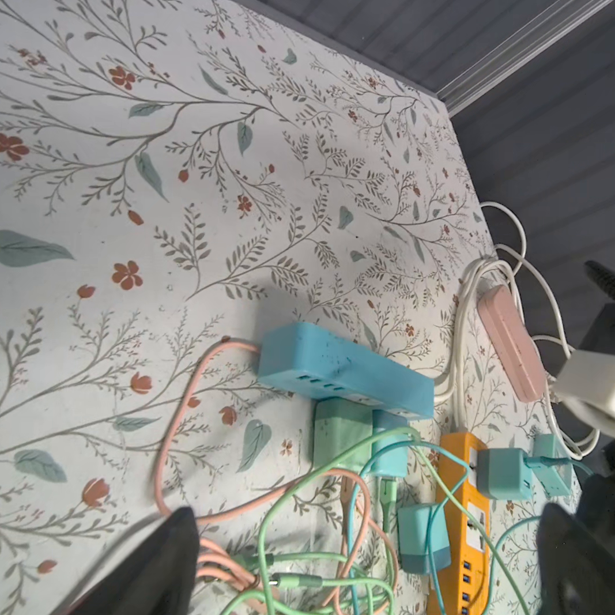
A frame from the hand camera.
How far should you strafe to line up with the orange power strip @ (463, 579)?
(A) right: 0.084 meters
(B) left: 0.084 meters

A

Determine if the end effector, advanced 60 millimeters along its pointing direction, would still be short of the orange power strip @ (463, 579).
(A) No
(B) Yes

B

